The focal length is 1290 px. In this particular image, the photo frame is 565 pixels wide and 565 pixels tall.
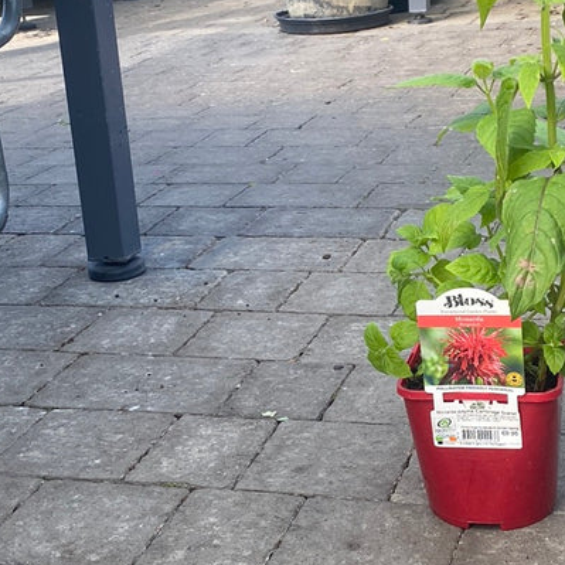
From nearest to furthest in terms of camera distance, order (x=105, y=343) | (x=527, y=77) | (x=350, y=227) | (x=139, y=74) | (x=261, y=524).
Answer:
(x=527, y=77) < (x=261, y=524) < (x=105, y=343) < (x=350, y=227) < (x=139, y=74)

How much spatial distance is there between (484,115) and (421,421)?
1.56 ft

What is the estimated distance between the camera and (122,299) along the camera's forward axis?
3199mm

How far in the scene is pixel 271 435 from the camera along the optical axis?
2.43m

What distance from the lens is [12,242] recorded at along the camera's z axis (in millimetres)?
3724

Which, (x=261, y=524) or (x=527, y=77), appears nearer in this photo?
(x=527, y=77)

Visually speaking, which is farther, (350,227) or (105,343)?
(350,227)

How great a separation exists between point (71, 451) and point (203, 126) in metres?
2.64

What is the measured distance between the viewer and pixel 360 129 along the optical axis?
4621mm

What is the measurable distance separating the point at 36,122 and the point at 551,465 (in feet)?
12.1

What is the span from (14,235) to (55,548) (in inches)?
71.5

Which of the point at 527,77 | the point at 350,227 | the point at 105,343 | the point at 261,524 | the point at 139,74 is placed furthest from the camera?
the point at 139,74

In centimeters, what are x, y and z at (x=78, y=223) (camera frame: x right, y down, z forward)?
(-61, -18, 385)

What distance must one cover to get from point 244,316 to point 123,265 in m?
0.45

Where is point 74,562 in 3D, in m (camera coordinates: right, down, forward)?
(-0.33, 0.44, 2.06)

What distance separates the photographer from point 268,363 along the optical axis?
108 inches

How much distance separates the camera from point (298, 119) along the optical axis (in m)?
4.87

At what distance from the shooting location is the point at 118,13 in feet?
27.0

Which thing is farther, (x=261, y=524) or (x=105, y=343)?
(x=105, y=343)

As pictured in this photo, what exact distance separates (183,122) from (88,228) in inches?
70.9

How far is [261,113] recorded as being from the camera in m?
5.02

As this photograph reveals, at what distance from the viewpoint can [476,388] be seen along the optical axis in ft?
6.26

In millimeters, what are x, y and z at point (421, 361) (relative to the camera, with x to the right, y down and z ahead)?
(217, 124, 2018)
